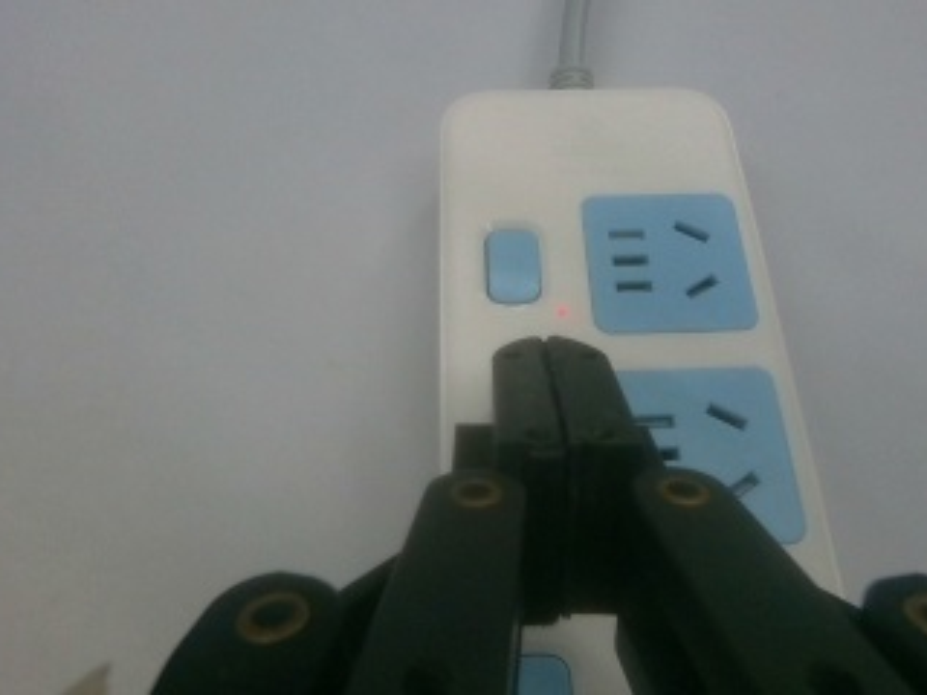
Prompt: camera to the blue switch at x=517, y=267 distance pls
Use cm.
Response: approx. 13.6 cm

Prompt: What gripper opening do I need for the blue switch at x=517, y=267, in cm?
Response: approx. 1.1 cm

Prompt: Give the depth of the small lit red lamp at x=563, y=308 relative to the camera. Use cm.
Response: approx. 13.1 cm

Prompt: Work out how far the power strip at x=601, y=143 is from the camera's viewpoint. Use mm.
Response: approx. 149 mm

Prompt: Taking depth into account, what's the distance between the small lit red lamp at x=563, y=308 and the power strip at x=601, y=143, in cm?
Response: approx. 4.5 cm

